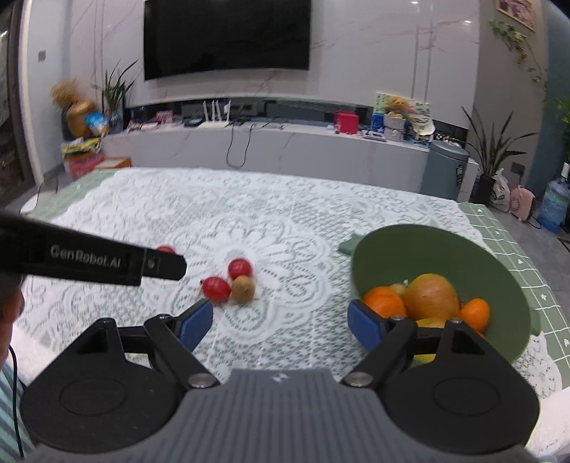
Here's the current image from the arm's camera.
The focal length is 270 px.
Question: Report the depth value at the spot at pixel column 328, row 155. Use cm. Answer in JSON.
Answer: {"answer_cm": 154.2}

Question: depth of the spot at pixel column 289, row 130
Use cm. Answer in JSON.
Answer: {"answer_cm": 153.5}

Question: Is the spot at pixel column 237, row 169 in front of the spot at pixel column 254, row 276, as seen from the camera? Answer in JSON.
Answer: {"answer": false}

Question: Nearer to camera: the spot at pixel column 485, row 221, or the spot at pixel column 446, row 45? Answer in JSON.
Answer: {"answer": "spot at pixel column 485, row 221"}

